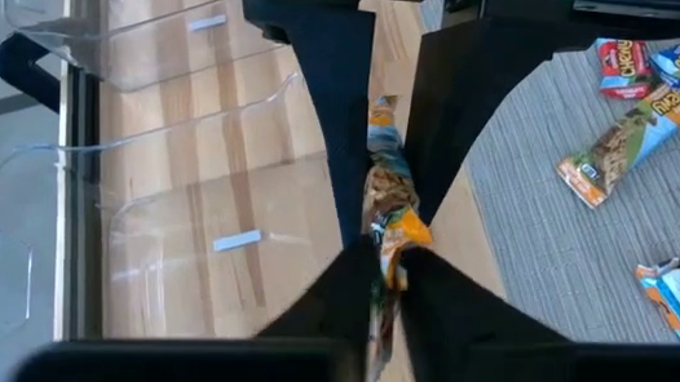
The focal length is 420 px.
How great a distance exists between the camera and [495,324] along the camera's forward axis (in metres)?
0.062

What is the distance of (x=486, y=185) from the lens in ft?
1.085

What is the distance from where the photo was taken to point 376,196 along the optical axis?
105mm

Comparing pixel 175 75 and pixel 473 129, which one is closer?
pixel 473 129

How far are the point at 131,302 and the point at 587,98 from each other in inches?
16.29

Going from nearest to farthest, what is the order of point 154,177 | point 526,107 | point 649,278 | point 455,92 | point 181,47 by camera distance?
point 455,92
point 649,278
point 526,107
point 154,177
point 181,47

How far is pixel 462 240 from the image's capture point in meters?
0.321

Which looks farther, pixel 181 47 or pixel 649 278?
pixel 181 47

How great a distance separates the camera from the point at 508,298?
30.2 centimetres

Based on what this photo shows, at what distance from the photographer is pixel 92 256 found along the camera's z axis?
0.365 metres

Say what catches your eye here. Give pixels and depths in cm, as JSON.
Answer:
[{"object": "green-and-orange granola bar", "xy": [387, 189], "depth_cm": 10.7}]

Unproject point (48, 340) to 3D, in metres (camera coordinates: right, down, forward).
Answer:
(-0.232, 0.119, 0.338)

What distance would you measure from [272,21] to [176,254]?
0.994 ft

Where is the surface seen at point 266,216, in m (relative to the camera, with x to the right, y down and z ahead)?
(-0.061, 0.021, 0.355)

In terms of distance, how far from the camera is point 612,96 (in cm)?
33.4

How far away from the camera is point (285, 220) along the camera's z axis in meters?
0.351

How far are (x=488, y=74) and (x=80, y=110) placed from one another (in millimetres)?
425

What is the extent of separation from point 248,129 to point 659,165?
1.110 feet
